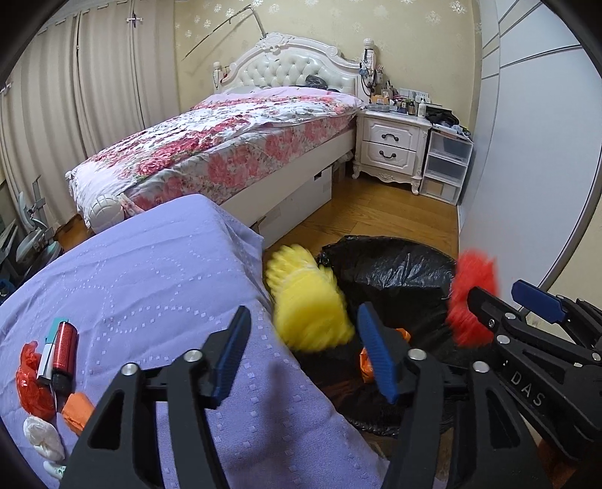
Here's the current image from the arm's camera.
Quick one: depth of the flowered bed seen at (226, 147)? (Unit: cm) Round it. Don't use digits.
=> sixty-six centimetres
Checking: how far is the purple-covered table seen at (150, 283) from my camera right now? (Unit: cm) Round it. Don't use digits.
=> eighteen centimetres
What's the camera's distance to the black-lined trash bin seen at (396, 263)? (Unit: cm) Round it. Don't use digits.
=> thirty-three centimetres
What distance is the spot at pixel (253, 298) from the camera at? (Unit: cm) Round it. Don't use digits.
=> seventeen centimetres
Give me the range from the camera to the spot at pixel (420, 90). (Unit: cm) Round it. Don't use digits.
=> one hundred thirty-seven centimetres
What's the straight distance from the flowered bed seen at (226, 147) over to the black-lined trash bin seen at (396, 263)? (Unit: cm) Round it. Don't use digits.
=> sixty-two centimetres
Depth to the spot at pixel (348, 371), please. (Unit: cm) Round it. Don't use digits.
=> twenty-nine centimetres
